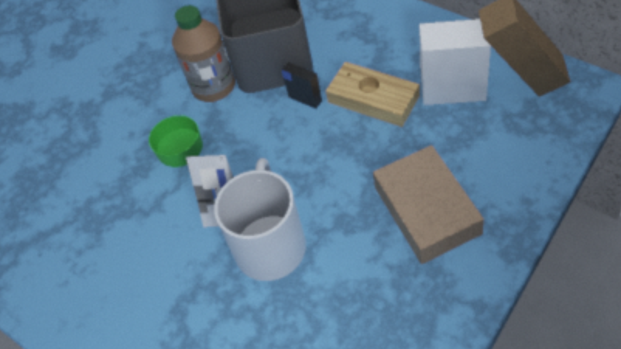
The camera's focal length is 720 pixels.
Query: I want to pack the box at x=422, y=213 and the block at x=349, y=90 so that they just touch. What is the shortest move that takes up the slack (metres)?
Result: 0.063 m
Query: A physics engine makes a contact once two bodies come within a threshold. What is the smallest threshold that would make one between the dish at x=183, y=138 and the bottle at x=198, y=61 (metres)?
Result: 0.046 m
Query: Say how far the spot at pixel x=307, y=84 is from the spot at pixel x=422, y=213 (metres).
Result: 0.225 m
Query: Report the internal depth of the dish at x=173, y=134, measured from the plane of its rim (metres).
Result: 0.024 m
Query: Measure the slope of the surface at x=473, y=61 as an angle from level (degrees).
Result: 90°
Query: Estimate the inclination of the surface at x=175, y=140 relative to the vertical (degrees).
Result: 89°
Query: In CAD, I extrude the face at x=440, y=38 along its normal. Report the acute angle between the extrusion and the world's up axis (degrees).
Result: 0°
